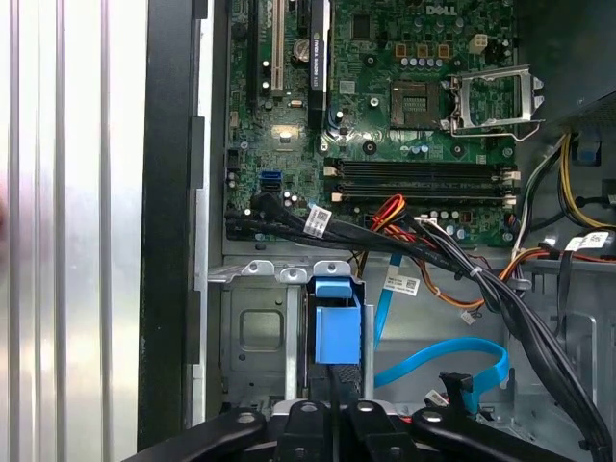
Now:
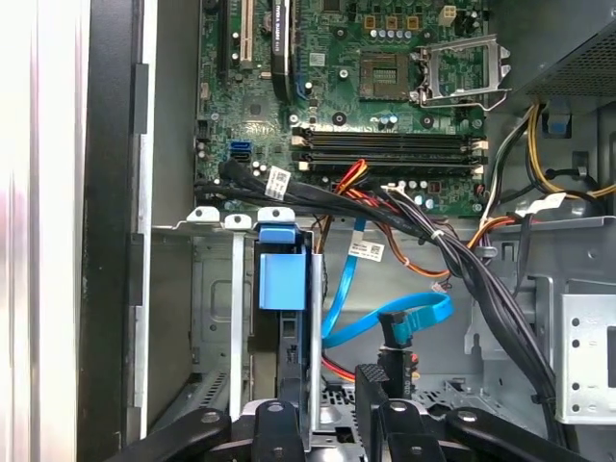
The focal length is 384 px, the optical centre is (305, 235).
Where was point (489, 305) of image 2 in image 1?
[533, 347]
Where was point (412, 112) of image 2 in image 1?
[442, 140]
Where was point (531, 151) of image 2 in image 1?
[564, 182]
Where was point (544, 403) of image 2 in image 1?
[593, 451]
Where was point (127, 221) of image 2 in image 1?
[184, 280]
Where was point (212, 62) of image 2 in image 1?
[241, 89]
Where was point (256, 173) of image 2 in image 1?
[287, 204]
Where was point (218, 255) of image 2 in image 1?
[248, 285]
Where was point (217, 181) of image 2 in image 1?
[247, 211]
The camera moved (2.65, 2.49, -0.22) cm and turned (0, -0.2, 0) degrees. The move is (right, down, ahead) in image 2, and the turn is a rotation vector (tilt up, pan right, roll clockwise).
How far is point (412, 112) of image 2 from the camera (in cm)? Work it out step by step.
Same point in image 1: (442, 140)
Lens distortion: small
Corrected for the turn = (442, 140) rotated by (0, 0.2, 0) degrees = (444, 140)
Disparity in x = 444 − 412 = 32 px
Pixels from centre = 444 − 305 = 139 px
Depth = (focal length × move right − pixels from centre × move ahead) / disparity = (384 × 2.65 − 139 × (-0.22)) / 32 = (1017.6 − (-30.58)) / 32 = 1048.18 / 32 = 32.8 cm
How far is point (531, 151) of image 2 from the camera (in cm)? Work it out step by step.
Same point in image 1: (564, 182)
Lens distortion: small
Corrected for the turn = (564, 182) rotated by (0, 0.2, 0) degrees = (566, 182)
Disparity in x = 566 − 531 = 35 px
Pixels from centre = 566 − 305 = 261 px
Depth = (focal length × move right − pixels from centre × move ahead) / disparity = (384 × 2.65 − 261 × (-0.22)) / 35 = (1017.6 − (-57.42)) / 35 = 1075.02 / 35 = 30.7 cm
